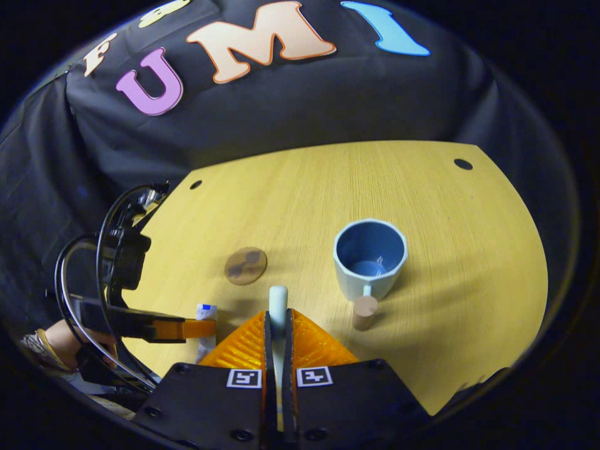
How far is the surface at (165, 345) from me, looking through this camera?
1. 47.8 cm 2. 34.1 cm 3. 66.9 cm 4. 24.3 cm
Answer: 4
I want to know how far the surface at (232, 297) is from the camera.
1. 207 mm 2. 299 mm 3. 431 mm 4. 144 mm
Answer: 2
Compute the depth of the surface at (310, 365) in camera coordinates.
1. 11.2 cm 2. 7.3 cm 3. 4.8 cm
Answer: 2
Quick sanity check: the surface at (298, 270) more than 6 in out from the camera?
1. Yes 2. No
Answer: 1
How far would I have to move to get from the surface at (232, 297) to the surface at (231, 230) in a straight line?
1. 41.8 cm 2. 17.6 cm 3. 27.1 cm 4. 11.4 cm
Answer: 2
